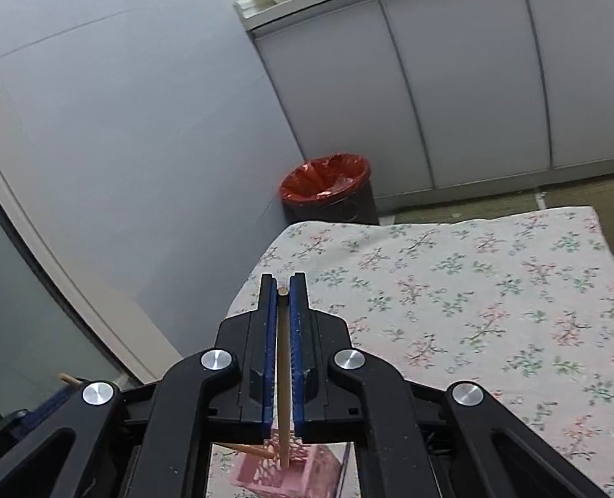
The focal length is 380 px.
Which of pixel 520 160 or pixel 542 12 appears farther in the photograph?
pixel 520 160

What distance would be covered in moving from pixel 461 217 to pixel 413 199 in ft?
0.57

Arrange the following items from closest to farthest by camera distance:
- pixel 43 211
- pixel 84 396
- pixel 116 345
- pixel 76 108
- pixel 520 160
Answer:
pixel 84 396 < pixel 43 211 < pixel 116 345 < pixel 76 108 < pixel 520 160

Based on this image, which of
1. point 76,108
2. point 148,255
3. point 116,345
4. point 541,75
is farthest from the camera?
point 541,75

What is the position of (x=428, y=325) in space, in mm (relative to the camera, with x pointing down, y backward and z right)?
(110, -505, 169)

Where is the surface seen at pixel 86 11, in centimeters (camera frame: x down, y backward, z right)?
(-41.5, -49.3, -39.7)

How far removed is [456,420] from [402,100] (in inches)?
41.87

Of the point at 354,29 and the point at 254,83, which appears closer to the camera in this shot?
the point at 354,29

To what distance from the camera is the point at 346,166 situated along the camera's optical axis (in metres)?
1.07

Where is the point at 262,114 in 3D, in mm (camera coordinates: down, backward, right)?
(-379, -1019, -124)

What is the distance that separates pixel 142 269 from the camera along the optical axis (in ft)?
2.08

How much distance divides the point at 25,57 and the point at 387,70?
2.902ft

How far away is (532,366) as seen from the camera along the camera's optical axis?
0.39 metres

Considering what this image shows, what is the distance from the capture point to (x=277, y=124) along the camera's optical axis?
1.09 m

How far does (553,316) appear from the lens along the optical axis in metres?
0.42

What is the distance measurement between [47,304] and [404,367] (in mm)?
447

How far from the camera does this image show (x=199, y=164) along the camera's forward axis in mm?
781

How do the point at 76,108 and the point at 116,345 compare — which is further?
the point at 76,108

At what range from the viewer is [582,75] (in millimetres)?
764

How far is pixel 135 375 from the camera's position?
447mm

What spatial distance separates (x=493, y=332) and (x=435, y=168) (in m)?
0.76

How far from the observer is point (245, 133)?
0.94 metres

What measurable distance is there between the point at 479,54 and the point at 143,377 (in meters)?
1.04
